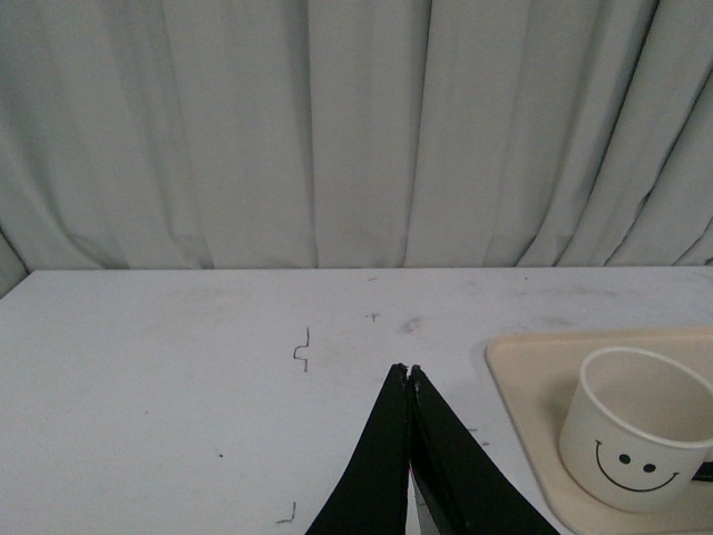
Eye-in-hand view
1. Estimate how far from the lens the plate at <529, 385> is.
43.3 cm
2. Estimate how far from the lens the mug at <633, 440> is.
28.3 cm
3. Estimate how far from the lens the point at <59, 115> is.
48.2 cm
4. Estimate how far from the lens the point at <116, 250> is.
59.7 cm
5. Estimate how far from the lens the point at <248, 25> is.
43.0 cm
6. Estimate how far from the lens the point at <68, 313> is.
53.2 cm
